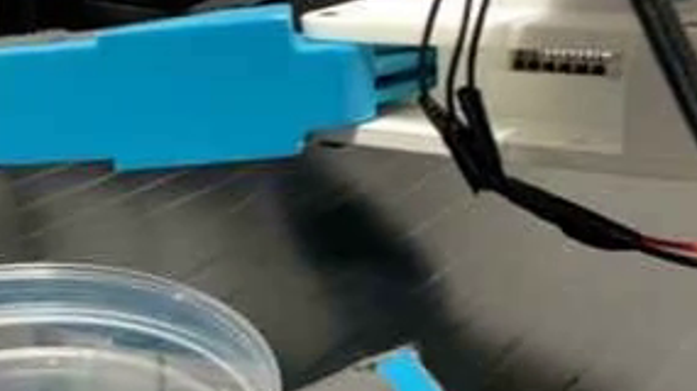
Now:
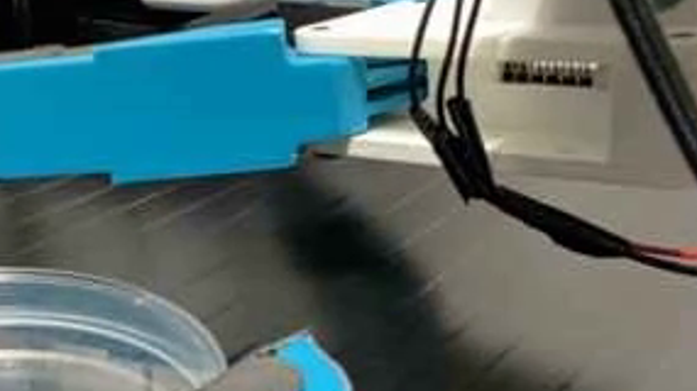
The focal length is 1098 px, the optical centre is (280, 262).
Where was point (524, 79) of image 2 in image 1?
[536, 67]
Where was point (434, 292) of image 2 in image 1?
[440, 283]
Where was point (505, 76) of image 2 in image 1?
[516, 64]
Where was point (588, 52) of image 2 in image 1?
[602, 40]
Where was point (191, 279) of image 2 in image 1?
[195, 269]
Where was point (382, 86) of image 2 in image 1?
[391, 74]
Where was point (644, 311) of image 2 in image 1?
[654, 305]
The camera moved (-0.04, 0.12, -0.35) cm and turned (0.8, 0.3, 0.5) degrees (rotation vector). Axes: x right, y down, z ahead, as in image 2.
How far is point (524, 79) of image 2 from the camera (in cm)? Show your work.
Match in image 1: (536, 67)
Lens distortion: small
With the camera's turn undone = (536, 67) rotated by (-0.8, -0.3, -0.5) degrees = (528, 81)
Shift in x = 528 - 524 = 4 px, too small to triangulate
Depth by eye ≈ 23.2 cm
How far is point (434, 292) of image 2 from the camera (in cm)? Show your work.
Match in image 1: (440, 283)
Lens distortion: small
With the camera's turn undone = (440, 283) rotated by (-0.8, -0.3, -0.5) degrees = (434, 297)
Shift in y = 297 - 292 = 5 px, too small to triangulate
Depth by eye ≈ 27.6 cm
